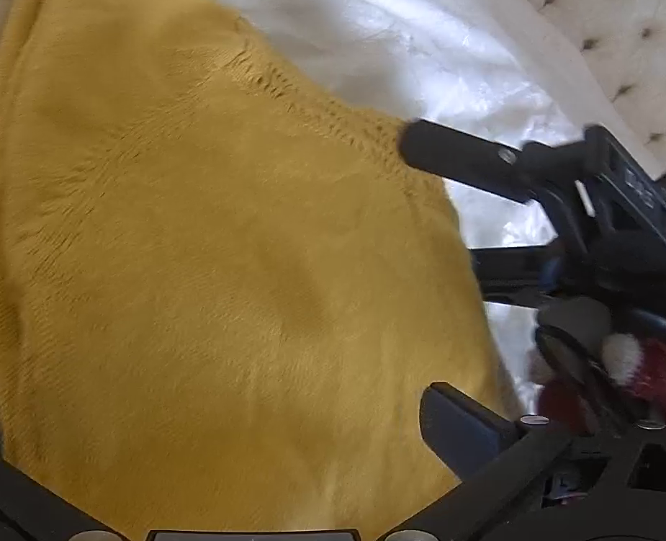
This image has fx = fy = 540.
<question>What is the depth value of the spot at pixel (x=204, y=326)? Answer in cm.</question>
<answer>14.6 centimeters</answer>
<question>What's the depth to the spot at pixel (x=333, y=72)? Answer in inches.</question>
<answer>12.4 inches</answer>
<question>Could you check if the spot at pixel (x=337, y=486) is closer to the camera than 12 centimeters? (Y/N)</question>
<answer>N</answer>
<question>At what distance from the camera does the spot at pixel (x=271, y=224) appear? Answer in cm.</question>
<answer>18.7 centimeters</answer>
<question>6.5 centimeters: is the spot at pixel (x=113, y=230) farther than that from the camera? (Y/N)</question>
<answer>Y</answer>
